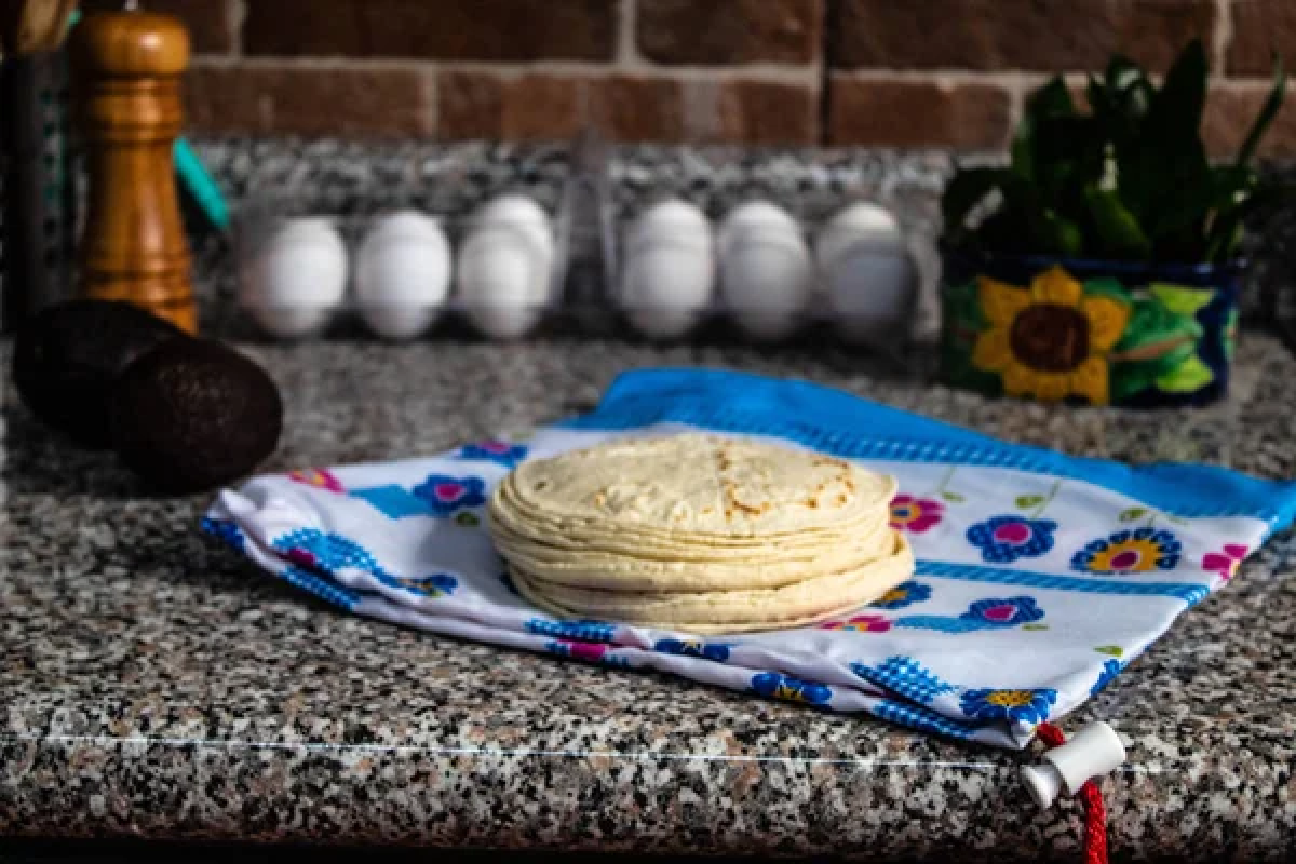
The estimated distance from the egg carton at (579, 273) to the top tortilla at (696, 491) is 0.4 metres.
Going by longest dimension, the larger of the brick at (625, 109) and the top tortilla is the brick.
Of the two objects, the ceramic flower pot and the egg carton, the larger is the egg carton.
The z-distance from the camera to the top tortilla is 0.9 metres.
